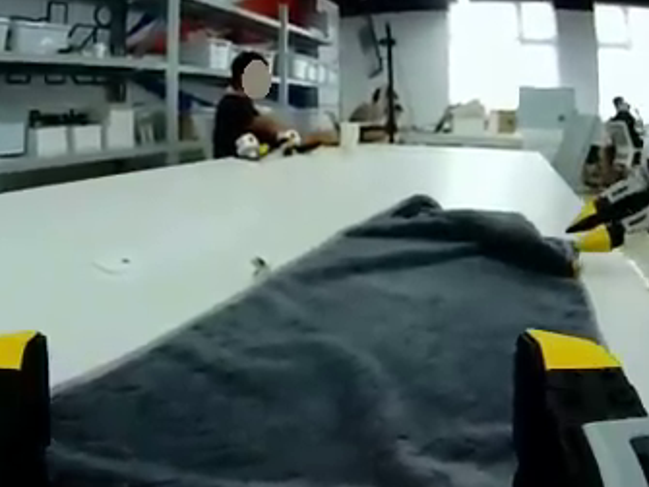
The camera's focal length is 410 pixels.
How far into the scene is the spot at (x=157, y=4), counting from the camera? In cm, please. 254.3 cm.
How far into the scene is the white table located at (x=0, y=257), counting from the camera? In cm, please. 40.7 cm.
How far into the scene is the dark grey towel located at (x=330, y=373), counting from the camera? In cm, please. 25.5 cm.
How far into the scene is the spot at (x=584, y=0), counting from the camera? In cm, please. 433.8 cm.
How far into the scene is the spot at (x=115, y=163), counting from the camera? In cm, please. 279.3 cm.
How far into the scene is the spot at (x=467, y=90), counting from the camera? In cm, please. 551.9 cm.
